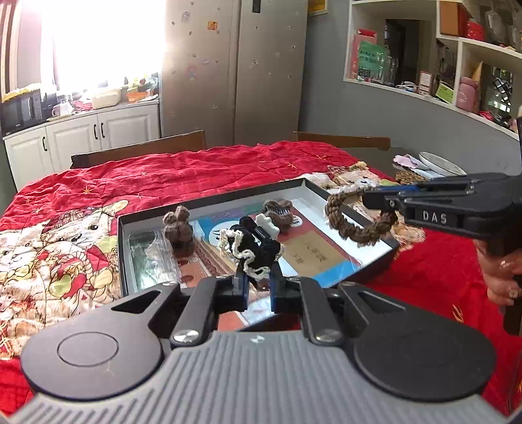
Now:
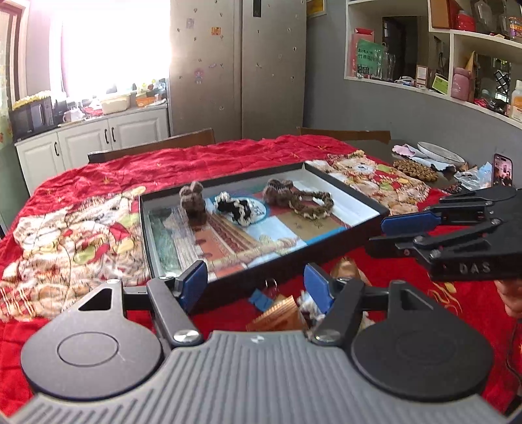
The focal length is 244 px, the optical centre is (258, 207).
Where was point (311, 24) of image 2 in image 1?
[312, 22]
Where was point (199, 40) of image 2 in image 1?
[194, 35]
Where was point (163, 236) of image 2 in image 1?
[144, 269]
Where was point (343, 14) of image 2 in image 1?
[346, 14]
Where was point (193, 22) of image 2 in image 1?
[189, 15]
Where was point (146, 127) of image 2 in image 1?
[136, 123]
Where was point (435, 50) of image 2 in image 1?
[436, 54]
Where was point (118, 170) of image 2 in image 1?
[100, 178]
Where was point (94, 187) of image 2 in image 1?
[73, 198]
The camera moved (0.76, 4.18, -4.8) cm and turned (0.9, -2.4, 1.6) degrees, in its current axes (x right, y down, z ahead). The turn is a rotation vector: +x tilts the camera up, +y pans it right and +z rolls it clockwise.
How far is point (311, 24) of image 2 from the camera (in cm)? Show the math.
In image 1: (312, 22)
Lens distortion: too large to triangulate
Depth ~ 134.2 cm
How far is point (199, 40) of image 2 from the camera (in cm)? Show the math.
In image 1: (194, 35)
Lens distortion: too large to triangulate
Depth ~ 113.9 cm
